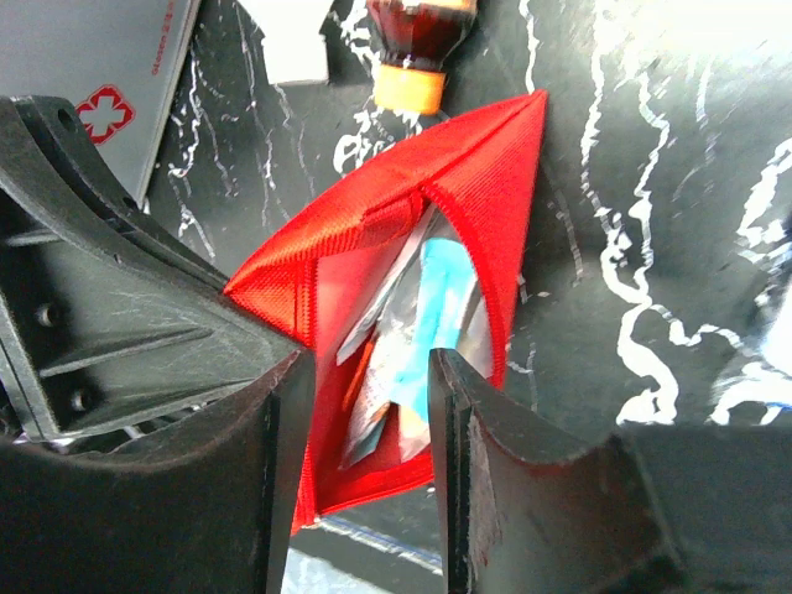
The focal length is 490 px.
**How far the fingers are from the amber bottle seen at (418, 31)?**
roughly 13 centimeters

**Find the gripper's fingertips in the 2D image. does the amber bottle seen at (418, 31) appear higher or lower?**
higher

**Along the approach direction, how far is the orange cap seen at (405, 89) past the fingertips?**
roughly 11 centimeters

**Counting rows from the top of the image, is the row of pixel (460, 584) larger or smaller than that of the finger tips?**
larger

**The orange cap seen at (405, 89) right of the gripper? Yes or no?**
yes

